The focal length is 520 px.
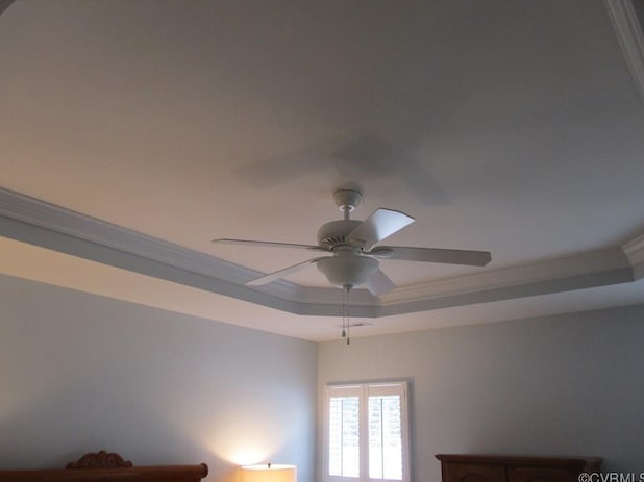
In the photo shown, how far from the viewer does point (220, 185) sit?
245 cm

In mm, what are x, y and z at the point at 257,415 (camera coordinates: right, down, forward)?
(-547, 1493, 4445)

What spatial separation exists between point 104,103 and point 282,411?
3.52 metres

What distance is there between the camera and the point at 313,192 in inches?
98.8

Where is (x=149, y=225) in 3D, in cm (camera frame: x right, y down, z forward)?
(-97, -9, 292)

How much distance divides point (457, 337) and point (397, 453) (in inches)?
43.8

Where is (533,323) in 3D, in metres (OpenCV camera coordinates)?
(1.64, 0.64, 4.08)

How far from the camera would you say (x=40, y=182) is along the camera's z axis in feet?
7.98

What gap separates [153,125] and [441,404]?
341 centimetres

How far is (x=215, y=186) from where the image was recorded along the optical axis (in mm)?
2462

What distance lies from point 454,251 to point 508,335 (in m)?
2.32

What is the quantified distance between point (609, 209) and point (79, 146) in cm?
252

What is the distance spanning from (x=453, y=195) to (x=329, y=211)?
63 centimetres

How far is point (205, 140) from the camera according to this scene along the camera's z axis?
6.79ft

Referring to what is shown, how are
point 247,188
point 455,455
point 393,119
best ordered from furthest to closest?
point 455,455
point 247,188
point 393,119

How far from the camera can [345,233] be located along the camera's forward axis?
2179 millimetres

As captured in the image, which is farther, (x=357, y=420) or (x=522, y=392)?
(x=357, y=420)

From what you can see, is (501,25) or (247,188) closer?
(501,25)

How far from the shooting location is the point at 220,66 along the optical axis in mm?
1660

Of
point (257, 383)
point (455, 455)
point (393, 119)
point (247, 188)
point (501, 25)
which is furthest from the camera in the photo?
point (257, 383)

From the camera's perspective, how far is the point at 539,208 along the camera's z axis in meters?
2.67

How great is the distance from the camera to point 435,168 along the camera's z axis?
89.7 inches

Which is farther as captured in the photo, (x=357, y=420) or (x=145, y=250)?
(x=357, y=420)
